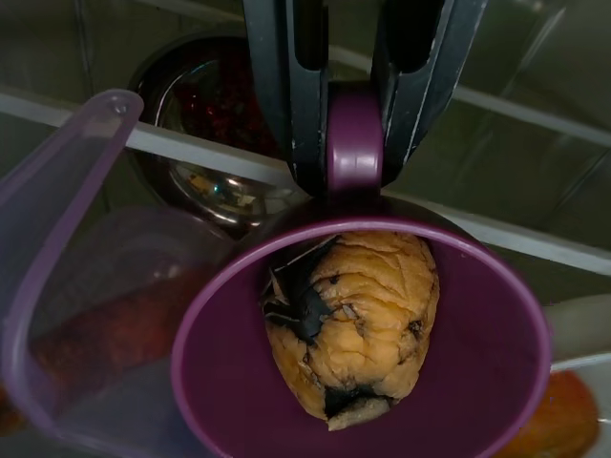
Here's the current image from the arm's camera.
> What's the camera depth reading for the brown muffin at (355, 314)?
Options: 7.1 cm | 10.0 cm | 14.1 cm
10.0 cm
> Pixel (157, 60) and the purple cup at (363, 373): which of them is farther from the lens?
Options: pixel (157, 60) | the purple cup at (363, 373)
pixel (157, 60)
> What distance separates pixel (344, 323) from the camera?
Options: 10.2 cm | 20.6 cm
10.2 cm
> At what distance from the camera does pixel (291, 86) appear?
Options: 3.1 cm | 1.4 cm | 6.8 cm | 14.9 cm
6.8 cm
